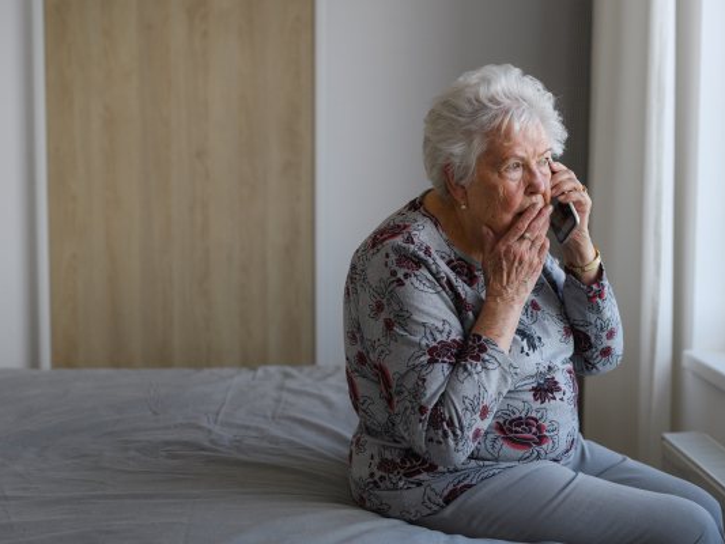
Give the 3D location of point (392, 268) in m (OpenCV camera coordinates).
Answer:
(0.05, -0.01, 1.17)

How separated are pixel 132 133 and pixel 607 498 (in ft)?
8.52

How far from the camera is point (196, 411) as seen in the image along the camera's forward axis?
1.78 meters

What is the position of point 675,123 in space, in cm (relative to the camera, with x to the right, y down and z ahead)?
(93, -44, 207)

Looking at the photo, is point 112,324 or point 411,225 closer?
point 411,225

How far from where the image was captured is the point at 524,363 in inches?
48.1

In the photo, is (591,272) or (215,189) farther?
(215,189)

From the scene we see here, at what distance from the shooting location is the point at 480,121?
122 cm

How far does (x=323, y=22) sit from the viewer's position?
10.0 ft

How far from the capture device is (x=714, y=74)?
6.42 feet

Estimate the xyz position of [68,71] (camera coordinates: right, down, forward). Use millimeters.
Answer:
(-1284, -877, 3046)

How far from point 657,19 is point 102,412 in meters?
1.89

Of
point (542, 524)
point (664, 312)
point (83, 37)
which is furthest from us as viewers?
point (83, 37)

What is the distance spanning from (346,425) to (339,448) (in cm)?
14

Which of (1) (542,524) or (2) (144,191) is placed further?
(2) (144,191)

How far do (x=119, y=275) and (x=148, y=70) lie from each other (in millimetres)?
920

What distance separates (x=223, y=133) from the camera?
309 centimetres

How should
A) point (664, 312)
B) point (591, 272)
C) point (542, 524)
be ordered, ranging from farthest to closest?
point (664, 312)
point (591, 272)
point (542, 524)

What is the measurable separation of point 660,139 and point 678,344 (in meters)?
0.61

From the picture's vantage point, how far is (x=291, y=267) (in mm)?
3160

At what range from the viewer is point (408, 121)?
3.20 metres

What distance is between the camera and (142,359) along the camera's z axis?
3.20 m

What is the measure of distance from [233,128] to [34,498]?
212 centimetres
